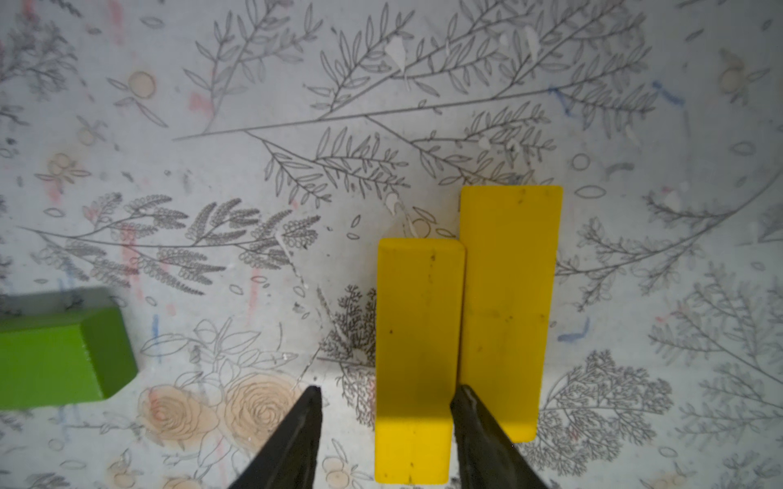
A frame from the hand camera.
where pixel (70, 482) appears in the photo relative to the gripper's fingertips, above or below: below
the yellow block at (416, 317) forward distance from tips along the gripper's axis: 13 mm
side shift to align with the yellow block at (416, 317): right by 10 mm
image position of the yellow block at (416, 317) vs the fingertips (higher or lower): higher
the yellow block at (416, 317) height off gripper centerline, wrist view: up by 24 mm
